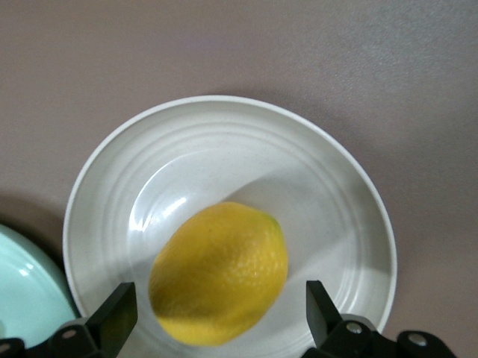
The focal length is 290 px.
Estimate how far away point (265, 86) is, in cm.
17.0
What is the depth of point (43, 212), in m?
0.208
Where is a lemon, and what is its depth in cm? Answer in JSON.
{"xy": [217, 272], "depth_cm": 12.5}
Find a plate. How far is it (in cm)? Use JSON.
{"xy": [223, 127], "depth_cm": 16.4}
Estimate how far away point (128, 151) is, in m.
0.173
